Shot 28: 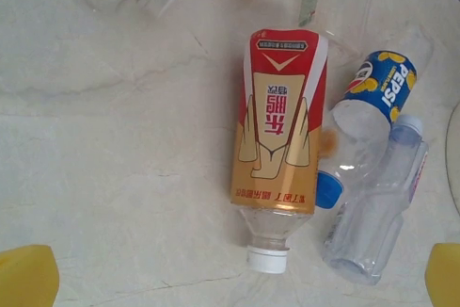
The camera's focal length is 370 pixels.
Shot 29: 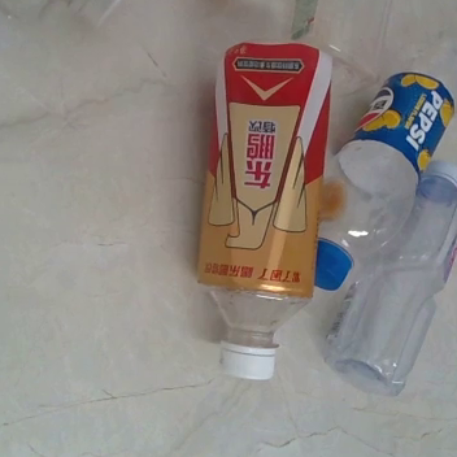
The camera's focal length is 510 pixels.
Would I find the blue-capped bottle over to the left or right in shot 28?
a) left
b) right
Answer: b) right
